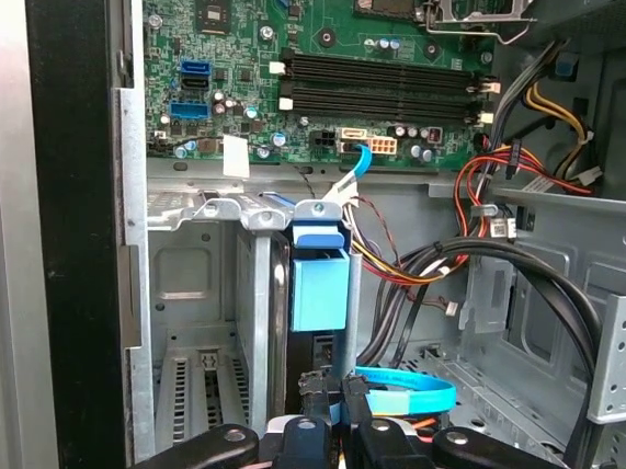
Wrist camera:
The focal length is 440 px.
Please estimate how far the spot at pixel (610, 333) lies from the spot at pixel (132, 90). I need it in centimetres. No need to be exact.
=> 22
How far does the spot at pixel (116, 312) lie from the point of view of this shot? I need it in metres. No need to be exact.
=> 0.13
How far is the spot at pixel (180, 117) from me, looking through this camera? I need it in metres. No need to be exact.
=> 0.27
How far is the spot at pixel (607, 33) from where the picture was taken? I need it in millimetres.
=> 300
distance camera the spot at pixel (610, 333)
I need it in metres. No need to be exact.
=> 0.20
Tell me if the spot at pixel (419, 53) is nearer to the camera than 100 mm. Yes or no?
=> no
